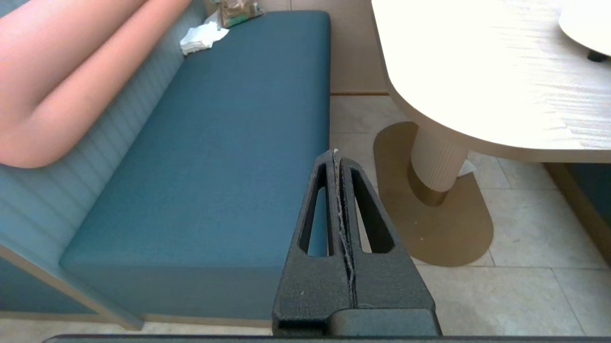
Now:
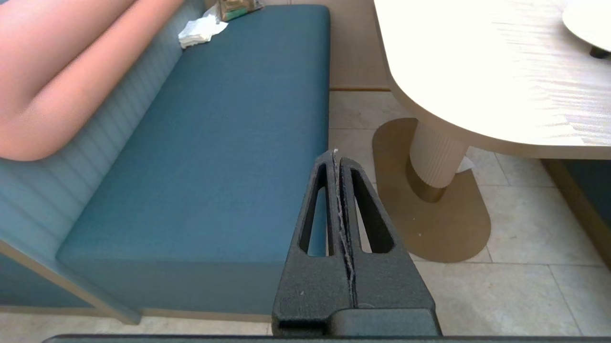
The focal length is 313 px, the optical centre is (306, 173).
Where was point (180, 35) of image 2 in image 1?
[182, 42]
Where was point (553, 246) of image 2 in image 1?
[556, 249]
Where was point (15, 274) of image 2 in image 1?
[18, 280]
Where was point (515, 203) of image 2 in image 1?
[517, 206]
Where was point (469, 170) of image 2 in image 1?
[471, 174]
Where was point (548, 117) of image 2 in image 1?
[546, 121]
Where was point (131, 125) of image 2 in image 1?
[134, 131]
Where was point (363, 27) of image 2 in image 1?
[363, 32]
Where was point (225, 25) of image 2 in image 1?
[226, 31]
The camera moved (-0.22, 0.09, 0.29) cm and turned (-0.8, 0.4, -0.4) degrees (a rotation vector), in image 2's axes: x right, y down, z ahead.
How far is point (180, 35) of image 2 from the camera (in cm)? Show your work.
Same point in image 1: (182, 42)
Lens distortion: small
With the camera's turn undone = (182, 42) rotated by (0.8, -0.4, 0.4) degrees = (180, 36)
Parallax in y = 36 − 35 = 1 px, too small to triangulate
Depth by eye ≈ 111.7 cm
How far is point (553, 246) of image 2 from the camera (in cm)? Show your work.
Same point in image 1: (556, 249)
Lens distortion: small
With the camera's turn undone = (556, 249) rotated by (0.8, -0.4, 0.4) degrees = (551, 246)
Parallax in x = 551 − 553 = -2 px, too small to triangulate
Depth by eye ≈ 108.5 cm
